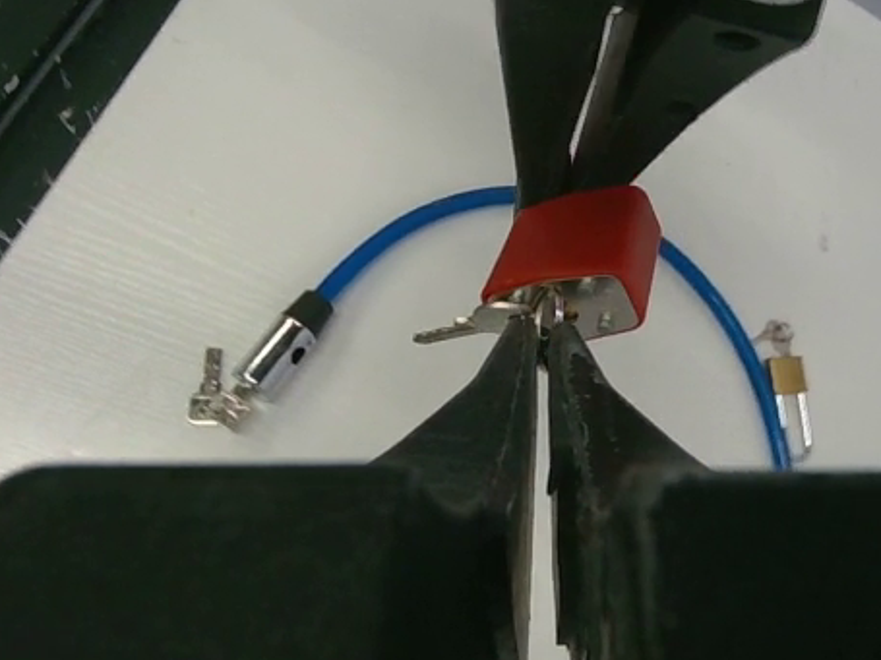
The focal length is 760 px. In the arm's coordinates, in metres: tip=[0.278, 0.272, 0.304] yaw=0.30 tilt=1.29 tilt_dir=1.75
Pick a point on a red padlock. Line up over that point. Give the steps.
Red padlock: pixel (585, 244)
Spot straight below the gripper: (325, 481)
Gap right in the image ≈ 0.007 m
Gap up in the image ≈ 0.021 m
Image right, in the arm's axes = (cos(yaw), sin(yaw)) = (cos(0.30), sin(0.30)) = (0.955, 0.296)
Image up, in the arm's axes = (-sin(yaw), cos(yaw)) = (-0.296, 0.955)
Move = gap right × image right + gap up × image up = 0.007 × (0.955, 0.296) + 0.021 × (-0.296, 0.955) = (0.000, 0.022) m
Target = tip + move = (0.278, 0.272) + (0.000, 0.022) = (0.278, 0.294) m
Length of the move = √(0.000² + 0.022²) = 0.022 m
Lined up before moving (within 0.02 m)? 0.022 ≥ 0.02, so no
